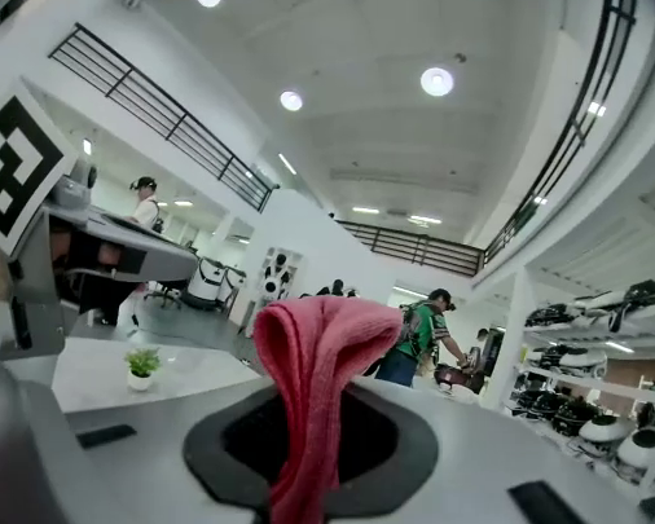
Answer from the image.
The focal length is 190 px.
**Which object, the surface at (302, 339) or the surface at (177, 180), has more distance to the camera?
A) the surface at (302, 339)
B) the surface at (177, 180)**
B

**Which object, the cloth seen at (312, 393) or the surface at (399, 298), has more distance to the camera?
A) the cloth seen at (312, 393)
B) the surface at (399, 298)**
B

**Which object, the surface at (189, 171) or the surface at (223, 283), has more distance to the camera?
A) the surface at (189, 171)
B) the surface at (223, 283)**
B

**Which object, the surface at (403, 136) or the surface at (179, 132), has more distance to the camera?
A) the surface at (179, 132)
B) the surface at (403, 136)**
B

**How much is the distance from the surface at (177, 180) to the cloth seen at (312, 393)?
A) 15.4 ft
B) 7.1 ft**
A

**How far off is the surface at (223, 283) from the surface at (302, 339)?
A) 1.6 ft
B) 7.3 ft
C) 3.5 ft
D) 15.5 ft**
D

